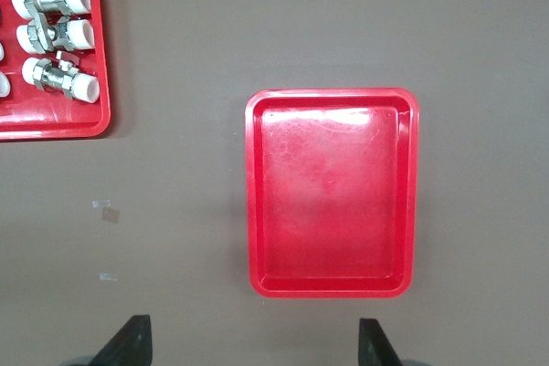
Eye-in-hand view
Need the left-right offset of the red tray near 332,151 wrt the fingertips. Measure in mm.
right: 97
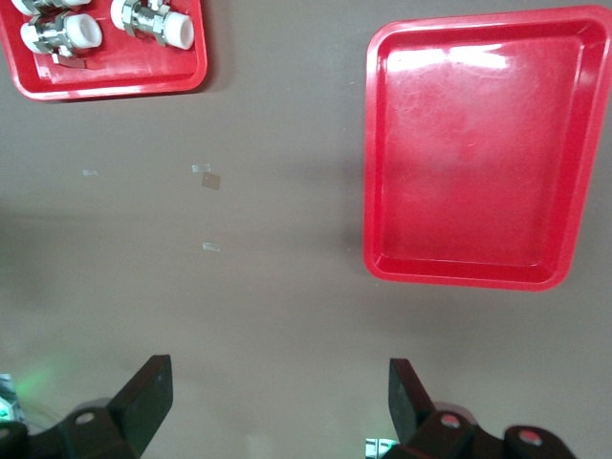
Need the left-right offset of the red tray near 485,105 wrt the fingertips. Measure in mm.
right: 232
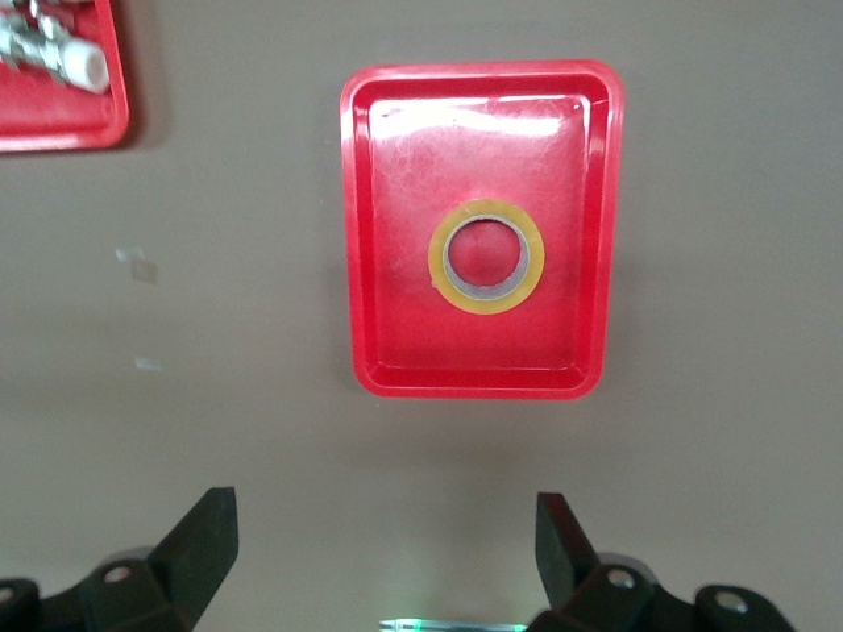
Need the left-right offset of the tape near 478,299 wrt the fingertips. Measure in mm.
right: 70
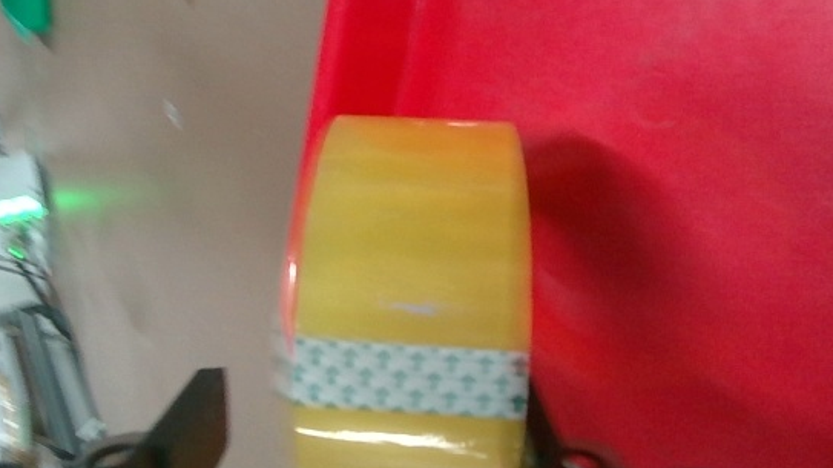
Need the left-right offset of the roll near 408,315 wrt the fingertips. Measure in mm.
right: 11
